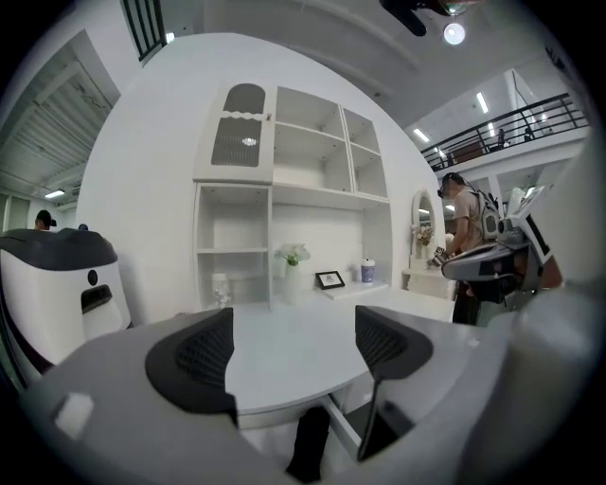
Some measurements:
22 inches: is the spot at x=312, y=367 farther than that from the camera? no
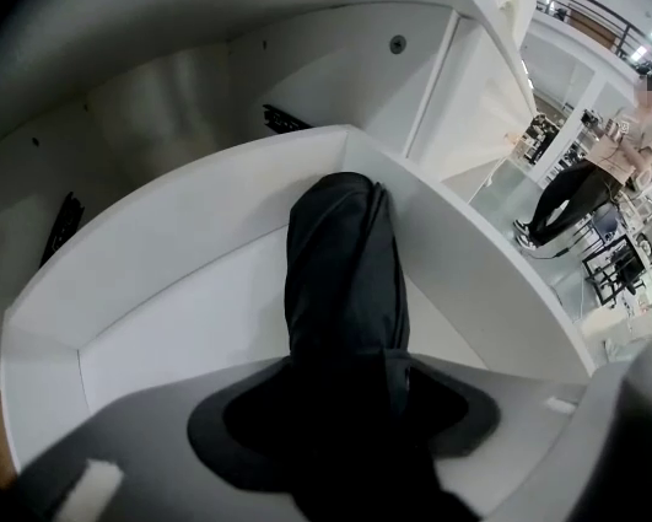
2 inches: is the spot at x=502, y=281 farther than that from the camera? yes
